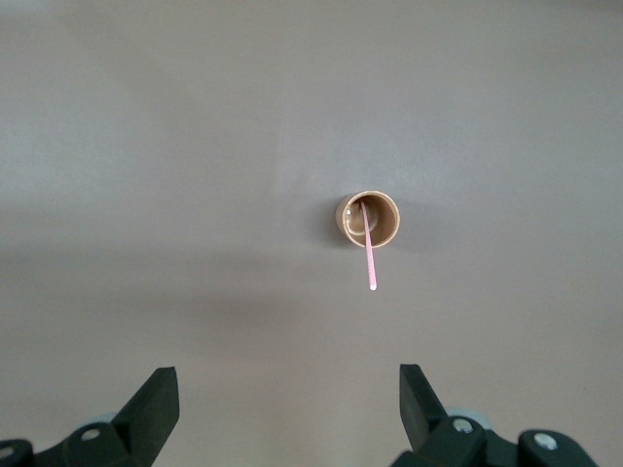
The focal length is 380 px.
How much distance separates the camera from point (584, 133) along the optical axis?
641 mm

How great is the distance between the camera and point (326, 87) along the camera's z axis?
2.079 feet

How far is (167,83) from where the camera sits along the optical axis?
63.3cm

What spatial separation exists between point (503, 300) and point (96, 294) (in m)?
0.72

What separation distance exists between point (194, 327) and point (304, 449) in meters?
0.31

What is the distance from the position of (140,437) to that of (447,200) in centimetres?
61.7

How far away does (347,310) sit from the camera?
0.67m

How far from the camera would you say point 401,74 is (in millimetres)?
632

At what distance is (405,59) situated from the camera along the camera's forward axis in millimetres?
630

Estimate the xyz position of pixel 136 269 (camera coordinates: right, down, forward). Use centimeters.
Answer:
(-31.2, 6.0, 66.1)

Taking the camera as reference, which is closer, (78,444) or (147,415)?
(78,444)

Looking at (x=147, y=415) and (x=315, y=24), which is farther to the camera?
(x=315, y=24)

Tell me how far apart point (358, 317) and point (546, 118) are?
18.60 inches

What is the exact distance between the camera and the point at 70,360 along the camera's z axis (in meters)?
0.68

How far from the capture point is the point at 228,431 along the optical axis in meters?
0.69

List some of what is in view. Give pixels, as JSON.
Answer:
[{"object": "chopstick", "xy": [369, 256]}, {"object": "cup", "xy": [373, 220]}]

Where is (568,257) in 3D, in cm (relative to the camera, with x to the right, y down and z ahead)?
(45.0, 3.9, 66.1)

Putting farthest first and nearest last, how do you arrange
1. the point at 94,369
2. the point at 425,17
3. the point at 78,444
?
1. the point at 94,369
2. the point at 425,17
3. the point at 78,444
